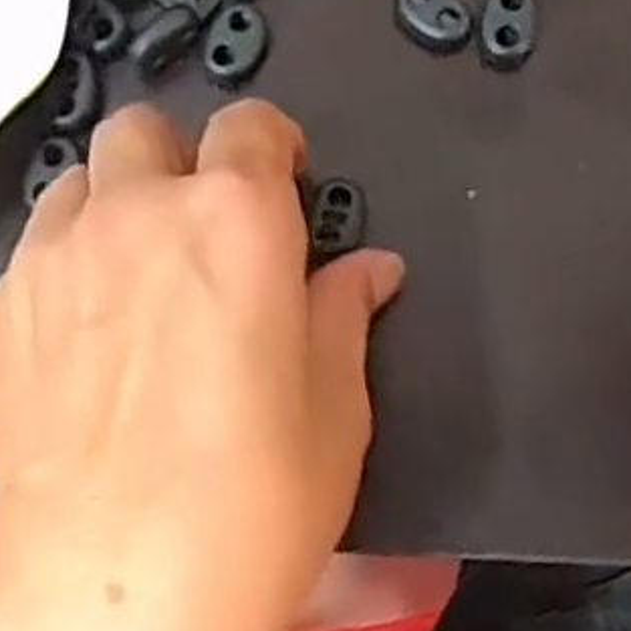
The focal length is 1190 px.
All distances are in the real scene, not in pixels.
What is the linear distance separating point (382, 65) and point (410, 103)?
0.52 inches

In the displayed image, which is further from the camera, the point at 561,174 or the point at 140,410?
the point at 561,174

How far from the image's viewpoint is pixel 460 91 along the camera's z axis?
12.24 inches

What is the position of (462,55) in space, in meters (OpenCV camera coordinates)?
(0.039, -0.069, 0.311)

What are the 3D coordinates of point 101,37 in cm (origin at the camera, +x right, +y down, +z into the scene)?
(-5.6, -7.3, 31.0)

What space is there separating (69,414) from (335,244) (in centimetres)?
10.3

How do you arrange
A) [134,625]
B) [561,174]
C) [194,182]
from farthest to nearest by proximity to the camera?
1. [561,174]
2. [194,182]
3. [134,625]

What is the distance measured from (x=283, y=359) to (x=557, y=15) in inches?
5.88

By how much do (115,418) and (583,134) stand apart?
15.7cm

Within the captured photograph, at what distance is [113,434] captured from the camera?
20.6 cm

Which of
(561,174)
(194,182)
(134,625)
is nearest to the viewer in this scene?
(134,625)

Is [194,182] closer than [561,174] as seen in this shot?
Yes

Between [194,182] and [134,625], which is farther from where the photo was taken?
[194,182]

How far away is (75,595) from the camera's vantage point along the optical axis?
19.7cm

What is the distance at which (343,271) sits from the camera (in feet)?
0.897

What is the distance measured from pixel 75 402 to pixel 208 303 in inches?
1.14

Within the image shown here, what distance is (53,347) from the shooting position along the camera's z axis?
0.709 feet

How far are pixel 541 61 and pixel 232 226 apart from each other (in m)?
0.131

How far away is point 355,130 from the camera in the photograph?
0.312 metres

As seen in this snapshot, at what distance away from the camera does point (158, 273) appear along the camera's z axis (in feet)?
0.695

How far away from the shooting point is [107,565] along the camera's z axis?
0.198 meters

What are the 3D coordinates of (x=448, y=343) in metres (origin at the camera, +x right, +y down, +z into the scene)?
(0.034, 0.007, 0.304)

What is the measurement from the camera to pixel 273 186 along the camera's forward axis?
0.223m
